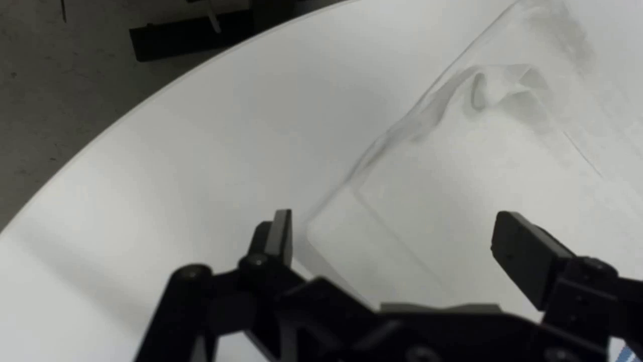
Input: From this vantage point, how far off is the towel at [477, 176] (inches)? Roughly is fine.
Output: 10
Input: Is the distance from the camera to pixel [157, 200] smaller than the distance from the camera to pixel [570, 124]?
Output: Yes.
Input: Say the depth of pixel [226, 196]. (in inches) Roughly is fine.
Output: 9
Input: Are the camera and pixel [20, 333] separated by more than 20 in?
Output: No.
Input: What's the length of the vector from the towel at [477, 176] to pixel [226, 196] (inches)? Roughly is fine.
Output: 7
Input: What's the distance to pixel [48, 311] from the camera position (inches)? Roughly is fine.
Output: 9
